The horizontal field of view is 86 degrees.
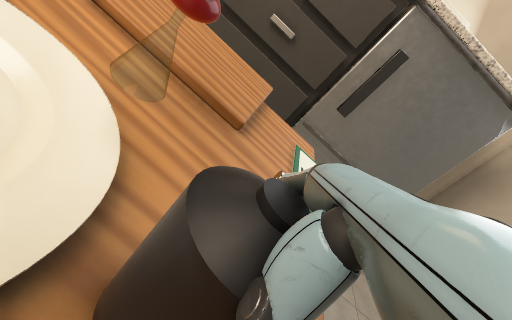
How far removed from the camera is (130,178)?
0.311 metres

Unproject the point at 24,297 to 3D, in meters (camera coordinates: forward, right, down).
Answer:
(0.180, -0.151, 0.089)

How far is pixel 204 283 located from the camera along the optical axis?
12.7 centimetres

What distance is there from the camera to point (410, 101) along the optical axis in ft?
5.899

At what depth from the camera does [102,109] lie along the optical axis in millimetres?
321

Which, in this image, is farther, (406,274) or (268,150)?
(268,150)

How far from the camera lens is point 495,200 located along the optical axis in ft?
7.142

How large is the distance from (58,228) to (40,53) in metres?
0.235

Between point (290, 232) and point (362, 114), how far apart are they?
1.936m

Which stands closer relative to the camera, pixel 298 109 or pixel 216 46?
pixel 216 46

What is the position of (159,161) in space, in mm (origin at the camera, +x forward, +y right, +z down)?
(365, -128, 2)

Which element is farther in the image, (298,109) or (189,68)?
(298,109)

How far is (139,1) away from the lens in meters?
0.683

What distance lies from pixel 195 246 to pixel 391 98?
1.967 meters

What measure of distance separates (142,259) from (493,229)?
161mm

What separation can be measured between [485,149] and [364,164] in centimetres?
136.6

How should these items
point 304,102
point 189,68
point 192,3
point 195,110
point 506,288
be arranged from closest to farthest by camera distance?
point 506,288
point 192,3
point 195,110
point 189,68
point 304,102

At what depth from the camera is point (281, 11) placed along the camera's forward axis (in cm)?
168.9

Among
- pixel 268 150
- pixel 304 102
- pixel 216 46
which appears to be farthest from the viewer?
pixel 304 102

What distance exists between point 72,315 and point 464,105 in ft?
7.148

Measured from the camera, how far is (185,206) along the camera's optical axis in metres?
0.141

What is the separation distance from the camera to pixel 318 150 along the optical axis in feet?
6.652

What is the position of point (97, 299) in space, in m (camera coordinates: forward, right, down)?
(0.207, -0.119, 0.105)
